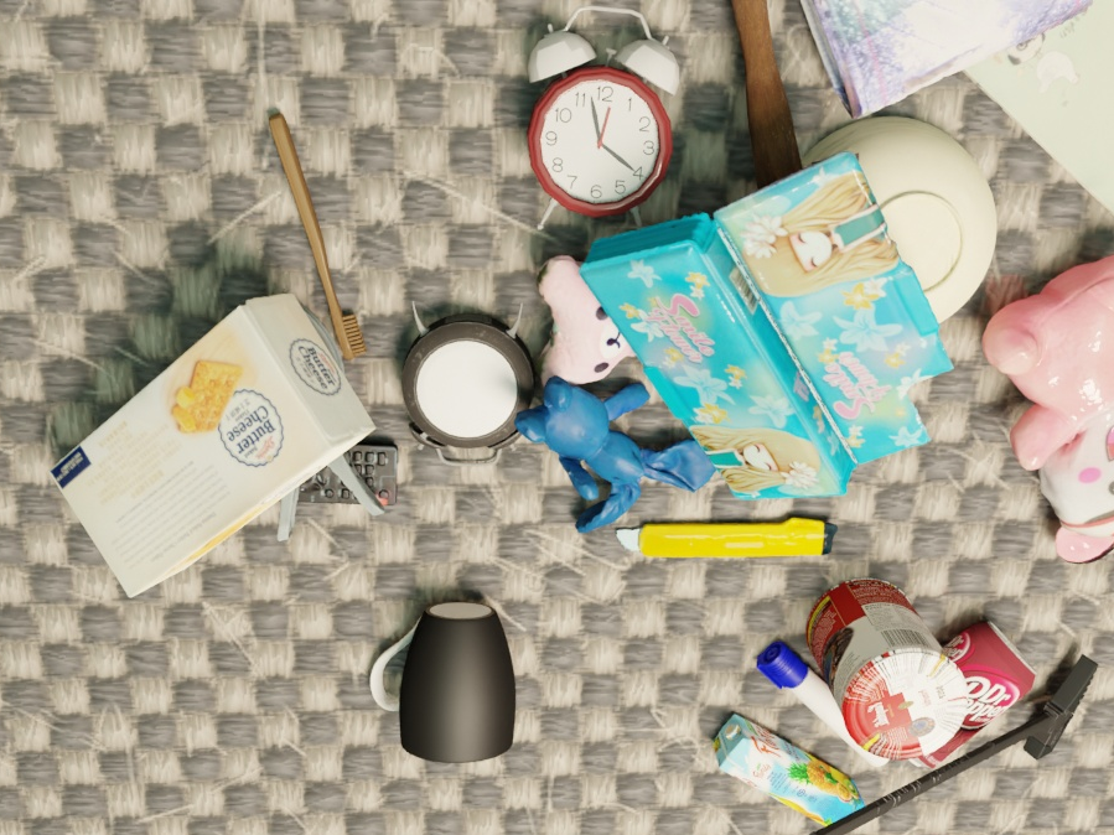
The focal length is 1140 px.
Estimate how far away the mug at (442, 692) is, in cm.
83.9
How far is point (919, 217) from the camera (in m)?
0.71
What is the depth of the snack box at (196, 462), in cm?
73.7
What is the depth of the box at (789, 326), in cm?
71.8
